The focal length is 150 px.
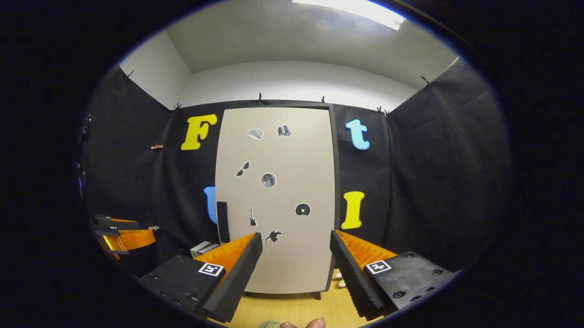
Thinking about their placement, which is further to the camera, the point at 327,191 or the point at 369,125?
the point at 369,125

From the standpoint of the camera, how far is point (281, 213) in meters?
0.356

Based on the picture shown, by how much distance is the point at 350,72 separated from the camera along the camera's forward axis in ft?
3.567

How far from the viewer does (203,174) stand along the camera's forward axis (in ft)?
2.153

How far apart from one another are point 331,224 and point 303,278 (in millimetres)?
219

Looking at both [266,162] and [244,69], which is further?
[244,69]

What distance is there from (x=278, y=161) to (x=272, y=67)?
1.087 metres

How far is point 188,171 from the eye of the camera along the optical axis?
627 mm

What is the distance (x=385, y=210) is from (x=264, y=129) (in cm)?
105.1

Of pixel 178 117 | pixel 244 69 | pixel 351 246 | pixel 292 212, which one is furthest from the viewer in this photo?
pixel 244 69

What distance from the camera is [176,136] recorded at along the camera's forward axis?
2.008ft

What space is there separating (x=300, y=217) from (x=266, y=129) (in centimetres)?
28.2

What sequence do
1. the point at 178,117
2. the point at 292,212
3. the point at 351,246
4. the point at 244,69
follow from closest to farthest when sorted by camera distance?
the point at 351,246 → the point at 292,212 → the point at 178,117 → the point at 244,69

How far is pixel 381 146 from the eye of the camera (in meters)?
0.950

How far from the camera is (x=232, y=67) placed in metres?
0.859

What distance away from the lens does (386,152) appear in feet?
3.113

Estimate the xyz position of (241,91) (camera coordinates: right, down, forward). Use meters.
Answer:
(-0.369, -0.623, 0.876)

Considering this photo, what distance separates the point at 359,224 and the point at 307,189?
763mm

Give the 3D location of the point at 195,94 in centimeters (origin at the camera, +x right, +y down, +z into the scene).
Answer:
(-71.4, -61.2, 76.8)

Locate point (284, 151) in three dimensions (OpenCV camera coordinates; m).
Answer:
(-0.022, -0.047, 0.384)

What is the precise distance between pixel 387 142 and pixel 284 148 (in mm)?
970

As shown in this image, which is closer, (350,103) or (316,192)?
(316,192)

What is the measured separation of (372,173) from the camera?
92.0cm
